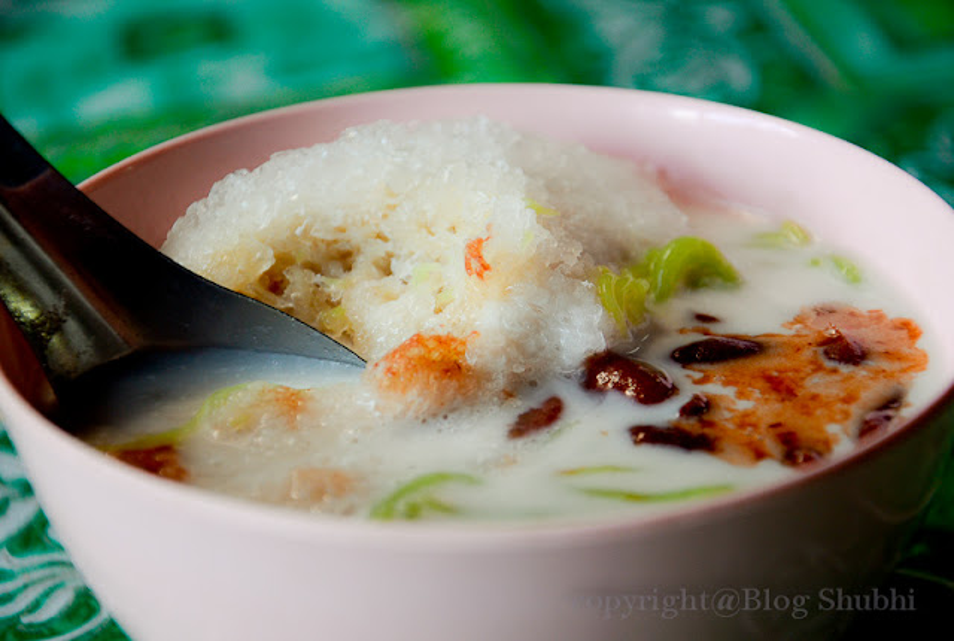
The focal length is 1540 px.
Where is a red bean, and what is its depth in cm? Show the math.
Location: (628, 377)
Edges: (586, 367), (677, 391)
Size in pixels = sqrt((677 - 586)**2 + (391 - 367)**2) = 94 px
Real size ~ 1.4 cm
Depth = focal length * real size / size in pixels = 1540 * 1.4 / 94 = 22.9 cm
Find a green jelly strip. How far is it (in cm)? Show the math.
Location: (658, 494)
Edges: (580, 491), (734, 488)
Size in pixels = sqrt((734 - 580)**2 + (491 - 488)**2) = 154 px
Real size ~ 2.1 cm
Depth = focal length * real size / size in pixels = 1540 * 2.1 / 154 = 21.0 cm
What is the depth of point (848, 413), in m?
0.227
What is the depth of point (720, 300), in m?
0.272
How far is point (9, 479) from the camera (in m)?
0.292
